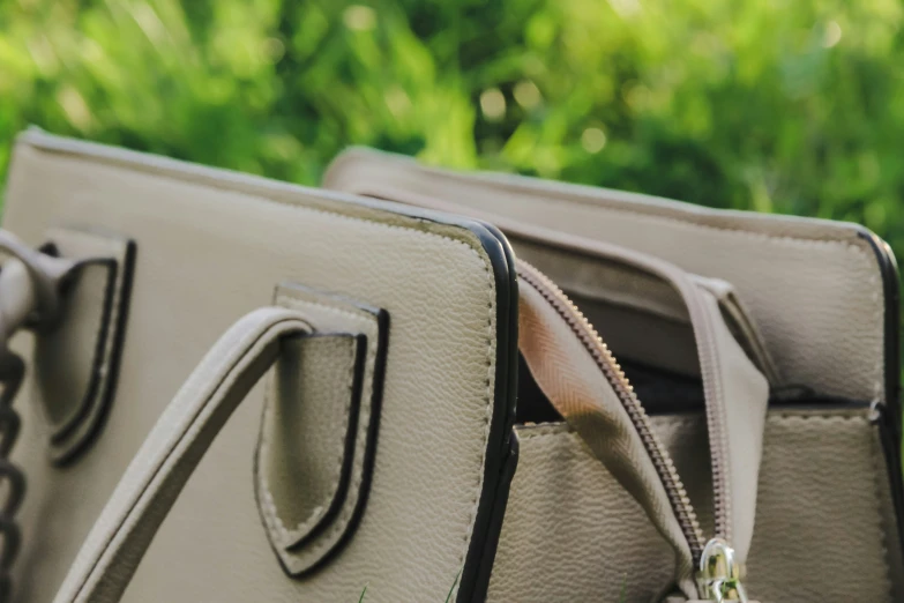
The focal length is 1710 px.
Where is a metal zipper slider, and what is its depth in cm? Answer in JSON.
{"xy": [721, 573], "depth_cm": 41.2}
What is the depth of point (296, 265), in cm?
45.0
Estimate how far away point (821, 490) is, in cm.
46.6
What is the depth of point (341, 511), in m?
0.416
